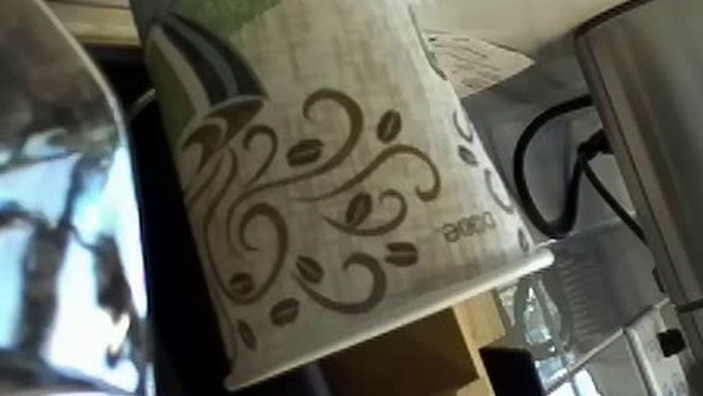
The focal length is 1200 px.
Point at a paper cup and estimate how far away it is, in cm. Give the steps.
Position in the image: (334, 135)
Opposite edges: (170, 149), (430, 47)
Size in pixels = √((430 − 170)² + (149 − 47)²) = 279 px
Real size ≈ 6.7 cm
Distance = focal length × real size ÷ size in pixels = 1200 × 6.7 ÷ 279 = 28.8 cm
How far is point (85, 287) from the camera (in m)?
0.163
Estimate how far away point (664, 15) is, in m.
0.637
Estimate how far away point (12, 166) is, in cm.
15.5
